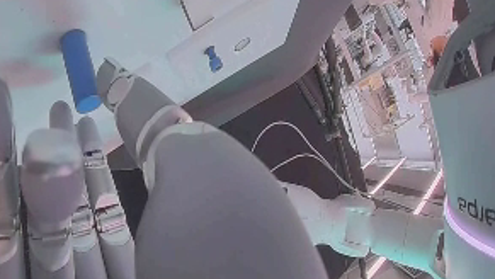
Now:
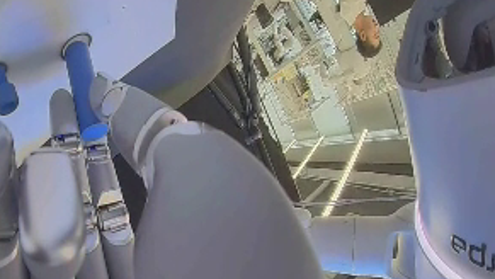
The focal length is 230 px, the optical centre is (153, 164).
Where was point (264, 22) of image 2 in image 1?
[352, 25]
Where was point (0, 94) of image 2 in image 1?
[210, 63]
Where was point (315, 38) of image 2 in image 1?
[404, 48]
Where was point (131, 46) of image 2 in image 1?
[259, 48]
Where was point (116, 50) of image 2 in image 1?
[252, 49]
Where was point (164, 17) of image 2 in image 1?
[280, 32]
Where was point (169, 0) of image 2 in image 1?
[285, 23]
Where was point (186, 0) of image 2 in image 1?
[294, 23]
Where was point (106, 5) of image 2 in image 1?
[257, 26]
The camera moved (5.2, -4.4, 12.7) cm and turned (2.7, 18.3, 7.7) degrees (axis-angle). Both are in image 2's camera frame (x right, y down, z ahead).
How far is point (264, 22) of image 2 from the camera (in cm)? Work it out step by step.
In image 1: (352, 25)
Lens distortion: too large to triangulate
Depth by eye ≈ 247.1 cm
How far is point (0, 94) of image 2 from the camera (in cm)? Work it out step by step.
In image 1: (210, 63)
Lens distortion: too large to triangulate
Depth by eye ≈ 9.8 cm
